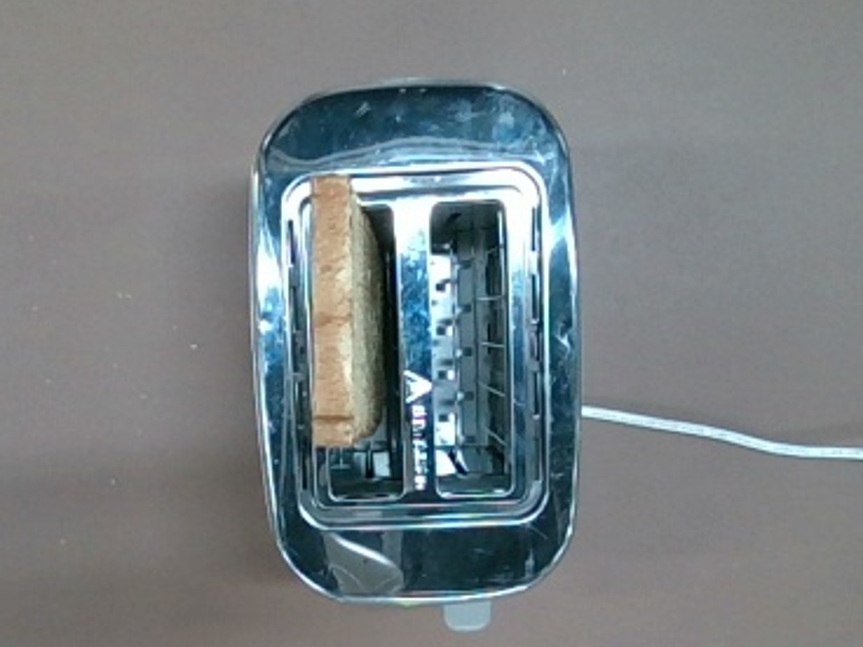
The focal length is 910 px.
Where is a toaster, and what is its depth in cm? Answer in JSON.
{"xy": [446, 507], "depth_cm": 43.7}
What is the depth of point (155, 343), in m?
0.615
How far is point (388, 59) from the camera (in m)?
0.581
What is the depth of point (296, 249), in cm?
42.6
